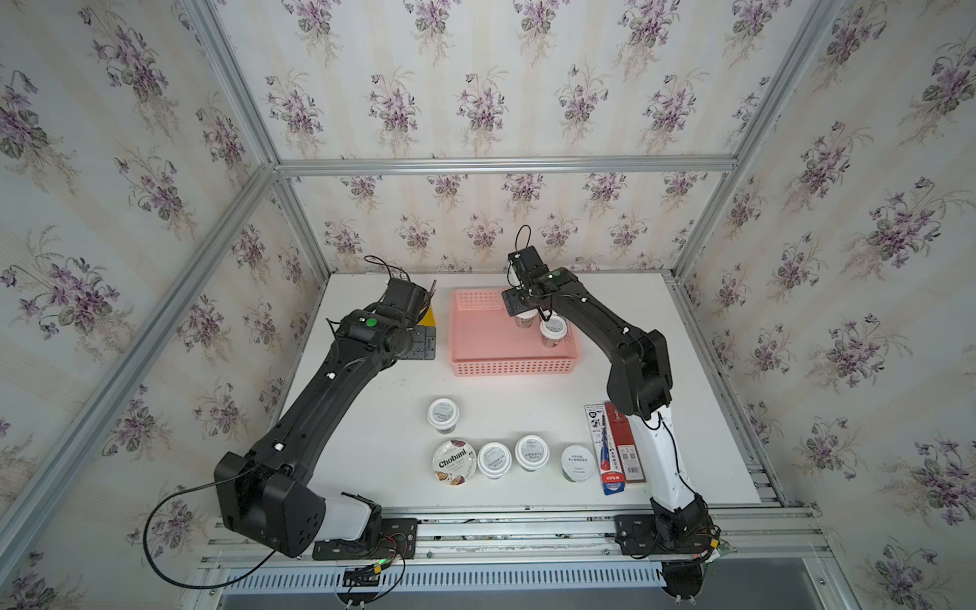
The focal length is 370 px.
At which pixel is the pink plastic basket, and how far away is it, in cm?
(482, 344), 104.6 cm
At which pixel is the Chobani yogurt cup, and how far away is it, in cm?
(454, 461), 79.9 cm
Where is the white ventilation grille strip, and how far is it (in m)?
(576, 579), 0.709 m
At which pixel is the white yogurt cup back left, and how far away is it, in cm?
(443, 415), 84.8 cm
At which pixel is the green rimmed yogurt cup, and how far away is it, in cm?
(578, 462), 78.8 cm
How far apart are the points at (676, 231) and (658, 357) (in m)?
0.72
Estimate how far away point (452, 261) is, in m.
1.24
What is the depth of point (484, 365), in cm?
94.0
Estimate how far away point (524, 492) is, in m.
0.83
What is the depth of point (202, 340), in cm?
74.7
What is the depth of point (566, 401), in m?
0.95
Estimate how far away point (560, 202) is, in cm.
108.1
